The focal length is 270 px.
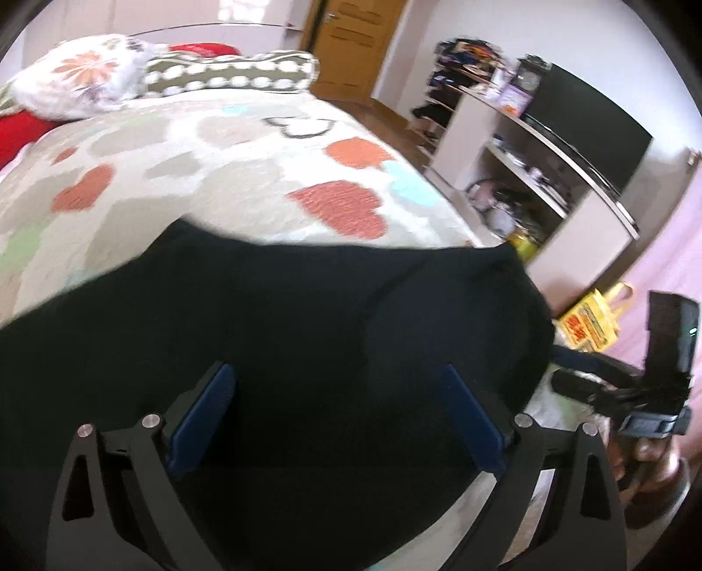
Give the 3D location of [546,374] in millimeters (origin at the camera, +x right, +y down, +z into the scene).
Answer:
(187, 77, 180)

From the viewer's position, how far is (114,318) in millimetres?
112

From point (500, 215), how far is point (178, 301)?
4.629 feet

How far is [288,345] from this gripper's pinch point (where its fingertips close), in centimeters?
2.6

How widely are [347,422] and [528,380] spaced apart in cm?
13.7

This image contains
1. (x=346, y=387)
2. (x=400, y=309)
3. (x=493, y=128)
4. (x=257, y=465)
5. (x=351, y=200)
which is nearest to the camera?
(x=257, y=465)

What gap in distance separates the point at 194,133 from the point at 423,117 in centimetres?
204.1

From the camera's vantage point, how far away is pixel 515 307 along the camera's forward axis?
0.193 metres

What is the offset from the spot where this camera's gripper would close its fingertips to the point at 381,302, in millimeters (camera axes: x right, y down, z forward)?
(28, -25, 39)

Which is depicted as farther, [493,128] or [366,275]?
[493,128]

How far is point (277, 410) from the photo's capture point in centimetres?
11.6

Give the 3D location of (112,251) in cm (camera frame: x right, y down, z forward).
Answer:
(-17.3, -2.8, 15.3)

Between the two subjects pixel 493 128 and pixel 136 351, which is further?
pixel 493 128

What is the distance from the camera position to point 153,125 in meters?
0.273

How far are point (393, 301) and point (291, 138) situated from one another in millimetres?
264

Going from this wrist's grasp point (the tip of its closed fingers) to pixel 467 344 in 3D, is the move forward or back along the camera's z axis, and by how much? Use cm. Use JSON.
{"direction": "forward", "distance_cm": 3.5}

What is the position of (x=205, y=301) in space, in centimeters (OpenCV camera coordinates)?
(-7.2, 0.7, 13.6)

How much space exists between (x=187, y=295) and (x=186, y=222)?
5.2 cm

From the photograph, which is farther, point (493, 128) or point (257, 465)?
point (493, 128)

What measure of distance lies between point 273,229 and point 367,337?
0.375 ft

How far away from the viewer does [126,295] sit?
0.122 metres

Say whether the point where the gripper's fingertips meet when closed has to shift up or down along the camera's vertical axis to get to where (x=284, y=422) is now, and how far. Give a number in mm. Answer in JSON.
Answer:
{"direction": "down", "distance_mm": 27}

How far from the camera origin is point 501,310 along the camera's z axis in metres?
0.189

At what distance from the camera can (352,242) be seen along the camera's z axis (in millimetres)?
218

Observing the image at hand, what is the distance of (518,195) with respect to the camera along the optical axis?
3.963ft

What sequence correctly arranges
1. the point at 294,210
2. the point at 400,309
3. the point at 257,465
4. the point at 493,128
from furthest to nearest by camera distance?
the point at 493,128 > the point at 294,210 > the point at 400,309 > the point at 257,465

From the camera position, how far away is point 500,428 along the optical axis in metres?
0.063
